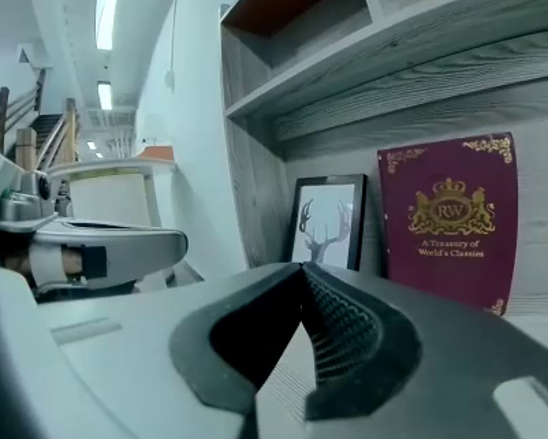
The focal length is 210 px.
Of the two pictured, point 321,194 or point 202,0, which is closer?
point 321,194

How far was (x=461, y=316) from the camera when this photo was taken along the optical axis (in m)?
0.054

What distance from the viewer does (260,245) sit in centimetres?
43.1

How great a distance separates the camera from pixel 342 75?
211 millimetres

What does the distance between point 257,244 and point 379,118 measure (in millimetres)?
322

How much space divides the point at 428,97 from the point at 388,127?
0.241 feet

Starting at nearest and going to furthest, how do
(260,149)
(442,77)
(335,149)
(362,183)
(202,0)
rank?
(442,77)
(362,183)
(335,149)
(260,149)
(202,0)

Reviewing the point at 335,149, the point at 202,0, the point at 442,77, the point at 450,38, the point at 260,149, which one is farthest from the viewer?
the point at 202,0

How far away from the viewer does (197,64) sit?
29.88 inches

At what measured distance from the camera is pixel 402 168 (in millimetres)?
206

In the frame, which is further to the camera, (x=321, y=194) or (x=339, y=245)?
(x=321, y=194)

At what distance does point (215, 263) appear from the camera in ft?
3.346

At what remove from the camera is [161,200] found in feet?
5.419

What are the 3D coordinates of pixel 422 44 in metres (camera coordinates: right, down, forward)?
(0.152, -0.173, 0.128)

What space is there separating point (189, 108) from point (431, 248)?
109.2 centimetres

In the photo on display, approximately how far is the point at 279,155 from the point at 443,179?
330mm

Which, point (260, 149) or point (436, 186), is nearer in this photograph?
point (436, 186)

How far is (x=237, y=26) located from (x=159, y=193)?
1528 mm

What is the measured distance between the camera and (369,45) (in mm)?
141

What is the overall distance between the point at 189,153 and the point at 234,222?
20.13 inches

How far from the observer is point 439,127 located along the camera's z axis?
0.654 ft

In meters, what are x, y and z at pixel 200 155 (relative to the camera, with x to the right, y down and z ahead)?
(-0.332, -0.270, 0.871)

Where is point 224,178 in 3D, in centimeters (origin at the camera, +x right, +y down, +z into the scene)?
(-17.7, -14.1, 72.5)
